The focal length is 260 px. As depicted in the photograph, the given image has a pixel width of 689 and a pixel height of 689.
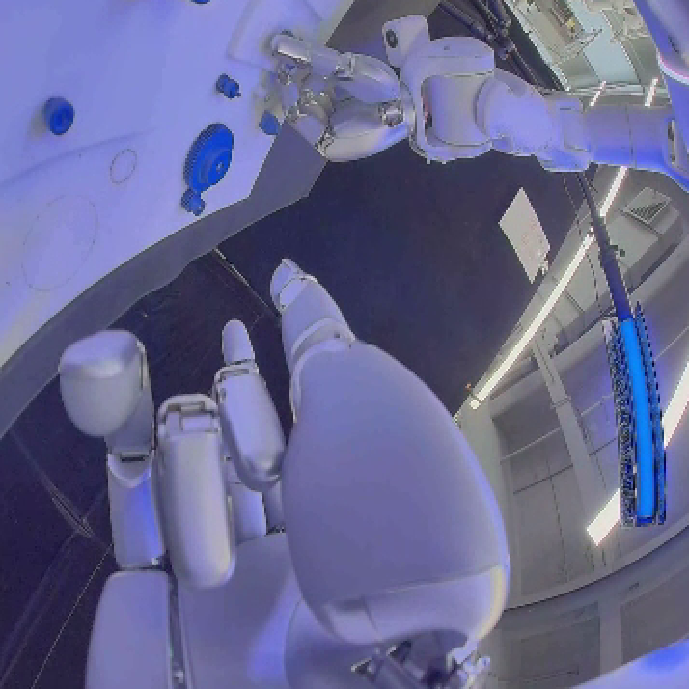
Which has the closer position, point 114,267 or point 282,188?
point 114,267

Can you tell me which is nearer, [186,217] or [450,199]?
[186,217]

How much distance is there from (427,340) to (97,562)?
1.321 metres

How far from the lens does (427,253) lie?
1067mm

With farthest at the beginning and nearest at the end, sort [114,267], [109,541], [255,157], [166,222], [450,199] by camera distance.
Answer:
[450,199], [109,541], [255,157], [166,222], [114,267]

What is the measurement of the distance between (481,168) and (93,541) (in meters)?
1.716

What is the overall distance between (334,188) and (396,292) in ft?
1.412

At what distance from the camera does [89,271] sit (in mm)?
147

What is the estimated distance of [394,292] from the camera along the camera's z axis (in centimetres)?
109.5

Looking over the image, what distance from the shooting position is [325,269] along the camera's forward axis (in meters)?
1.071

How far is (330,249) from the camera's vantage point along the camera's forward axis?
105.8 cm

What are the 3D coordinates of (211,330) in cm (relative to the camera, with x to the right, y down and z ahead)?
(-48.1, -4.7, 86.4)

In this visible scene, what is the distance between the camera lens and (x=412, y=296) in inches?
43.25

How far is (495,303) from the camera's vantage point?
111.1 centimetres

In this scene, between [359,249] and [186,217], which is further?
[359,249]

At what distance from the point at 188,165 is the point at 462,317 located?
114.3 centimetres

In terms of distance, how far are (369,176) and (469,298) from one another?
0.600 m

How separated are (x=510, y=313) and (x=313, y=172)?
1011 millimetres

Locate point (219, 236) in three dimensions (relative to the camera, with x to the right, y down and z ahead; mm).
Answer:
(-204, -149, 388)

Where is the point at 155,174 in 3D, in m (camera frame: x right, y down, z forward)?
(-0.156, -0.122, 0.168)

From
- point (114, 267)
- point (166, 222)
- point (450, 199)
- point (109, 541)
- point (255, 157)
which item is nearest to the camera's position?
point (114, 267)

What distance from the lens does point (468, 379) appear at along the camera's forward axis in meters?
1.171

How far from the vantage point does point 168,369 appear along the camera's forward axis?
687mm
